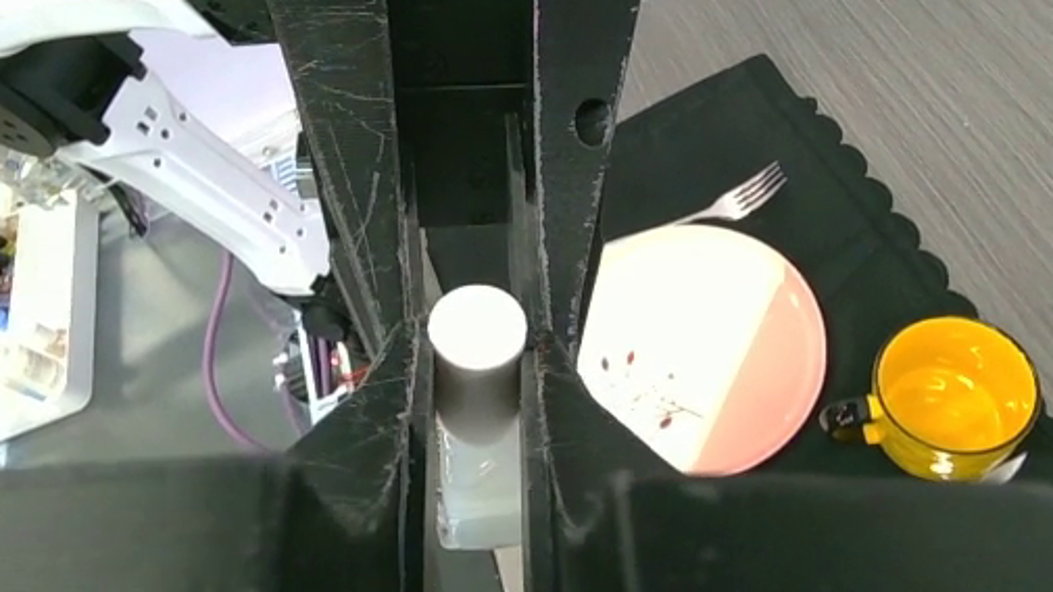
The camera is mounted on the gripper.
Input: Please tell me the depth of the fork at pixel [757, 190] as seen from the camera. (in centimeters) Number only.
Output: 68
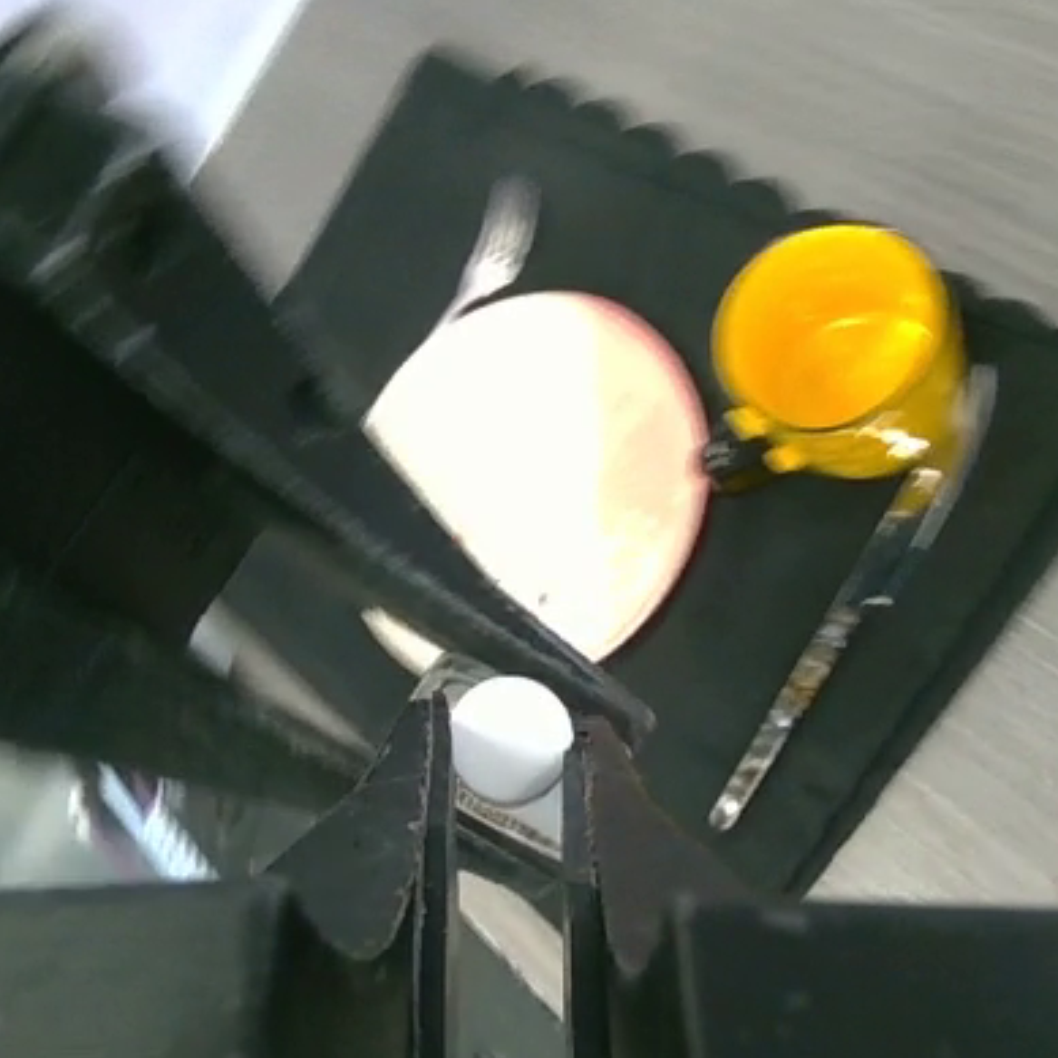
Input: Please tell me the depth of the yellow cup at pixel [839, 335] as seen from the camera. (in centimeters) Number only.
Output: 49
